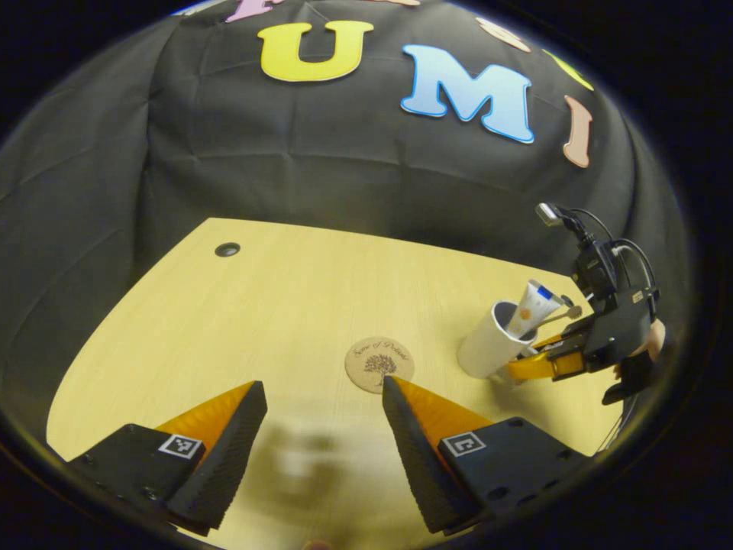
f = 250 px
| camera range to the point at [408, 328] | 395 mm. |
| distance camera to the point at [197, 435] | 63 mm. |
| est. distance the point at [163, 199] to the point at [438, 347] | 1048 mm. |
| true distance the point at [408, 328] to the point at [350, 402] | 177 mm. |
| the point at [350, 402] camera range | 265 mm. |
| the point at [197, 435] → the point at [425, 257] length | 607 mm. |
